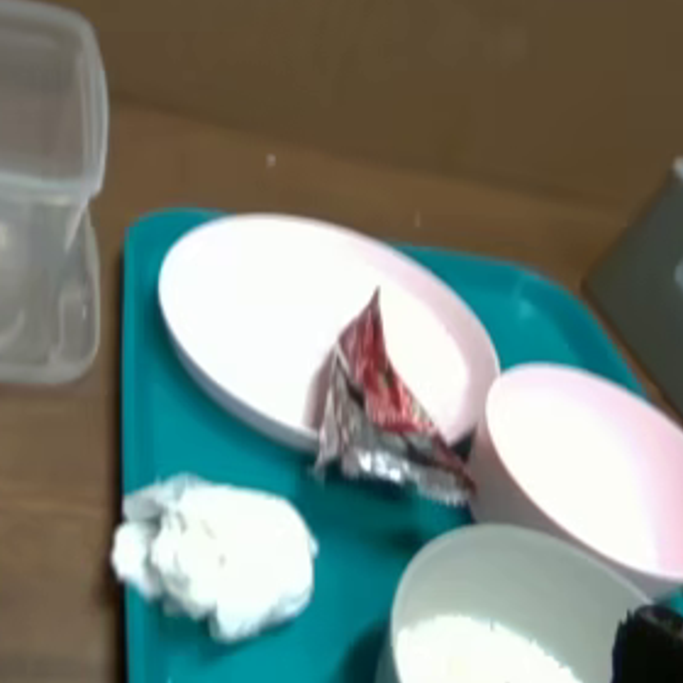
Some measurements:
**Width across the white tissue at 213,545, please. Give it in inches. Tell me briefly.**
Around 1.9 inches, I'd say.

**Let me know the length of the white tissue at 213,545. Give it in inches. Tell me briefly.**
I'd say 2.9 inches.

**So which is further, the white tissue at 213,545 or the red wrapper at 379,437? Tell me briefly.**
The red wrapper is deeper.

